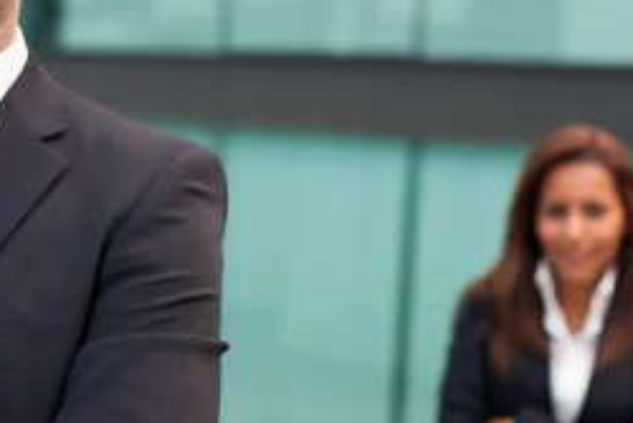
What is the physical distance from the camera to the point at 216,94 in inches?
489

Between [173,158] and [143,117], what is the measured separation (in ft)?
35.3

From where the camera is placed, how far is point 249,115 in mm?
12254

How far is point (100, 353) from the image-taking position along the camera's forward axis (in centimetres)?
206

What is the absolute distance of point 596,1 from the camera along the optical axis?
35.3ft

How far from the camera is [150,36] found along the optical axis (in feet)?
42.1

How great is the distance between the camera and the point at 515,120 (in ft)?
35.9

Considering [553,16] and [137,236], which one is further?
[553,16]

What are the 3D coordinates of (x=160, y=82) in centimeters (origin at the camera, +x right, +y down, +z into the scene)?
(-105, -87, 1264)

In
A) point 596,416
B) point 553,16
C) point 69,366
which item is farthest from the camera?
point 553,16

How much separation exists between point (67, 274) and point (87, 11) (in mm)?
11330

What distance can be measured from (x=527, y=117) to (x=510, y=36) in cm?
53

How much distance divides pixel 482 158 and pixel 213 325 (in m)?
9.13

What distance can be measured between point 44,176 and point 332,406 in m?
9.91

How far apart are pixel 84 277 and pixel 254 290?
10154mm

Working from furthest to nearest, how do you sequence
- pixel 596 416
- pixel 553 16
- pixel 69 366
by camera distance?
1. pixel 553 16
2. pixel 596 416
3. pixel 69 366

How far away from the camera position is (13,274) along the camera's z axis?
2.08 m

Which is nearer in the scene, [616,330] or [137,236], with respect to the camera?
[137,236]

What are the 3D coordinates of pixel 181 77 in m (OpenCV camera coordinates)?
(-0.91, -0.90, 12.55)

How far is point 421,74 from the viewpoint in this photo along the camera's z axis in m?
11.5

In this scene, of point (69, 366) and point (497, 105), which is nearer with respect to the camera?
point (69, 366)

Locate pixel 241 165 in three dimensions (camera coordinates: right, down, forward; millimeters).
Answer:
(-493, -301, 12393)

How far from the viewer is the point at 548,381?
14.7ft
